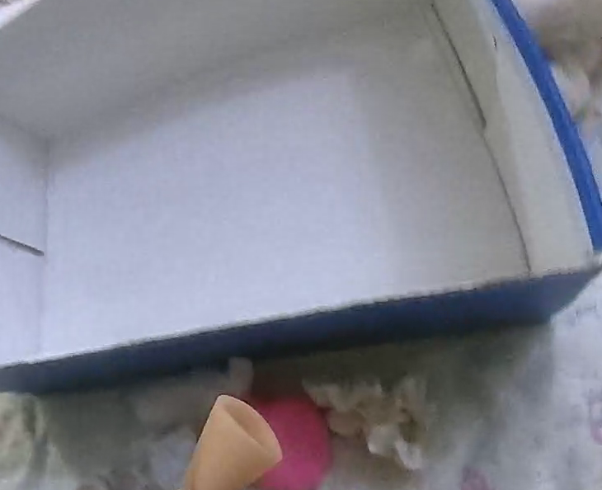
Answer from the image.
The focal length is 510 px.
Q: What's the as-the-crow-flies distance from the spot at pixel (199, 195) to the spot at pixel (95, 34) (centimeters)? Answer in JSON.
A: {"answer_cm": 13.5}
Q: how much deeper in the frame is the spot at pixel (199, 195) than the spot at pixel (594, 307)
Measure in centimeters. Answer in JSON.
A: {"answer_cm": 9.7}
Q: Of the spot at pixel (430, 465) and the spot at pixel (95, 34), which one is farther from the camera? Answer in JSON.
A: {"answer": "spot at pixel (95, 34)"}
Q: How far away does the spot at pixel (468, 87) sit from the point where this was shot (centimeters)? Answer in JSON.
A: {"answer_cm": 29.0}
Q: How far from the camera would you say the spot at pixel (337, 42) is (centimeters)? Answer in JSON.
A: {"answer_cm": 33.1}
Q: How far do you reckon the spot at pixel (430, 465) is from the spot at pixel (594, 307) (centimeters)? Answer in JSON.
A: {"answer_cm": 11.8}
